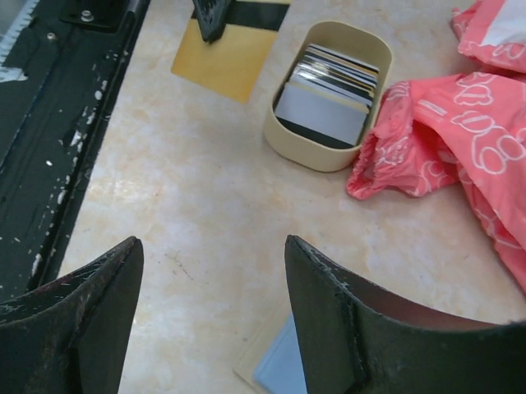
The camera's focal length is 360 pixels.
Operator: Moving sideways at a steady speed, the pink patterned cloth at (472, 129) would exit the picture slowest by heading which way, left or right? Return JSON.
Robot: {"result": "left"}
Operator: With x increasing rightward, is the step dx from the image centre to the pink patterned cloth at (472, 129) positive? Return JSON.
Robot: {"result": "yes"}
